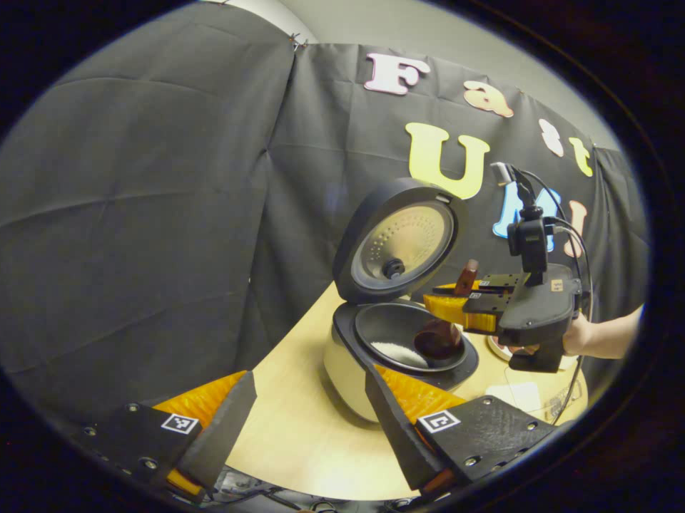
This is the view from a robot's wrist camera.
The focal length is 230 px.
1. Compare the depth of the table at (295,434) and the spot at pixel (189,195). Which is farther?
A: the spot at pixel (189,195)
B: the table at (295,434)
A
2. How much distance separates the camera from the rice cooker at (352,370)?
A: 14.9 centimetres
B: 30.3 centimetres
B
3. The spot at pixel (417,384) is it farther from camera than the spot at pixel (496,272)?
A: Yes
B: No
B
